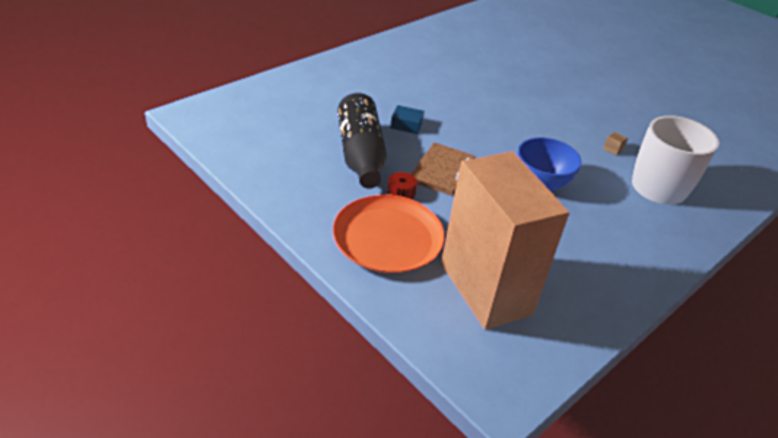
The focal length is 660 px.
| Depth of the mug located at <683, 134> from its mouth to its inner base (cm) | 9.1 |
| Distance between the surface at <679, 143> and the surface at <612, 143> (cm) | 9.7 |
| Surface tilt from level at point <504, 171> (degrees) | 0 |
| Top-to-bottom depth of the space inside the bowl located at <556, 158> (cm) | 4.5 |
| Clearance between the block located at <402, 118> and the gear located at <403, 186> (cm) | 13.0 |
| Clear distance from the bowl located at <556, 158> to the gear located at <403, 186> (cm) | 14.8 |
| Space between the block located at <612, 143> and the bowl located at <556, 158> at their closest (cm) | 10.7 |
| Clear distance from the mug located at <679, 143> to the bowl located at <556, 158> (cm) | 8.9 |
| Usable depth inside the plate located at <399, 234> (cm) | 1.3 |
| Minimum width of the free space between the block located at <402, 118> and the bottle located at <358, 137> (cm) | 2.4 |
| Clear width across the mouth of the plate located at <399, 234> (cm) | 14.0 |
